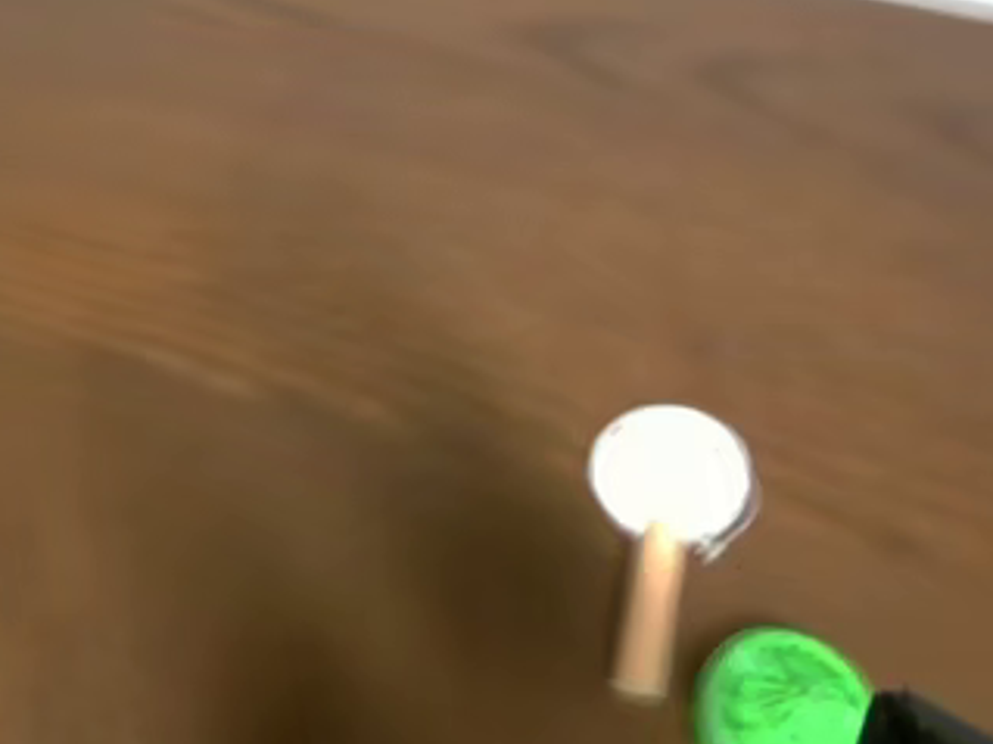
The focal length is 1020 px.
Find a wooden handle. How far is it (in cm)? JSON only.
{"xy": [639, 680], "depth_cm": 31.1}
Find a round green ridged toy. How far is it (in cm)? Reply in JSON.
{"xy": [785, 695], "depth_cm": 29.8}
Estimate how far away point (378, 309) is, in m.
0.409
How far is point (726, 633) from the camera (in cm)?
33.6
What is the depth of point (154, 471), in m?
0.364
